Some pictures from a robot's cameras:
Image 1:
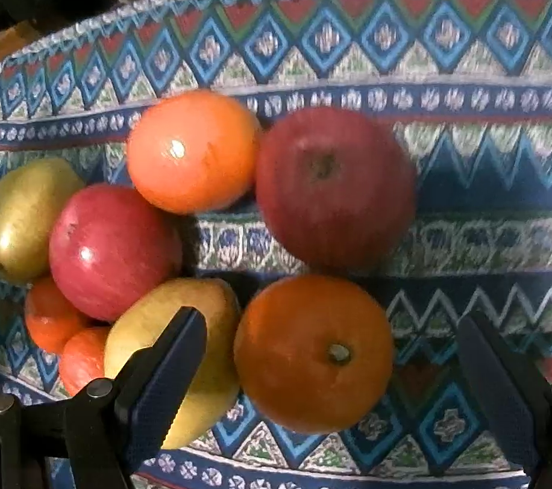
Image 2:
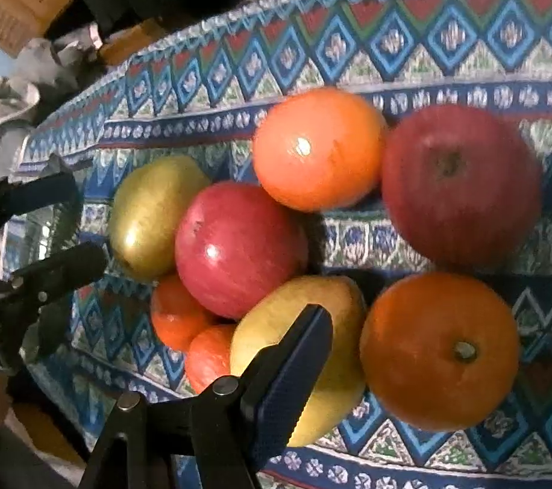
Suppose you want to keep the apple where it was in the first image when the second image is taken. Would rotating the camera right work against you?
no
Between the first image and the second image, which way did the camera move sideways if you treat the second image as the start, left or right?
right
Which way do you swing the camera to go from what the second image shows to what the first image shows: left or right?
right
